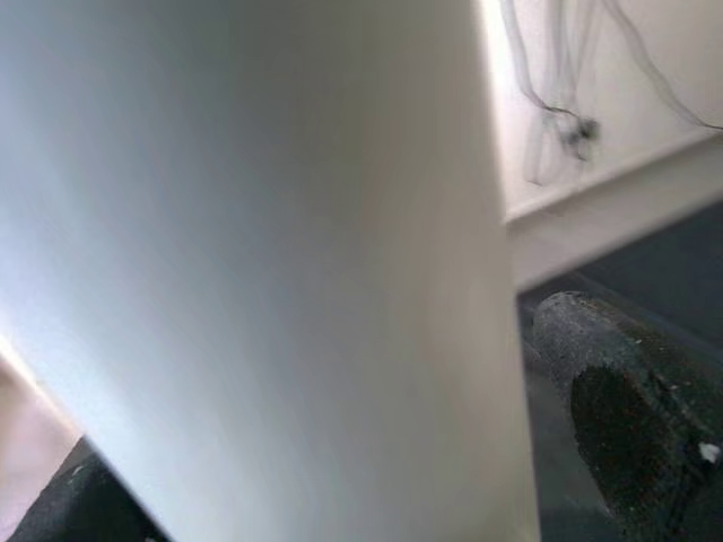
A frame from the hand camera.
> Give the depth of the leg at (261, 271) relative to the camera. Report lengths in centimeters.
4.1 cm
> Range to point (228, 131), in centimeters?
3.6 cm
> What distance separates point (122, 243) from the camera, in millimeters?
39 mm
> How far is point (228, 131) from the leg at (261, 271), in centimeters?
1.2 cm
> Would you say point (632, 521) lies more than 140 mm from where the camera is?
nope
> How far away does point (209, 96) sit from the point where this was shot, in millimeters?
35 mm
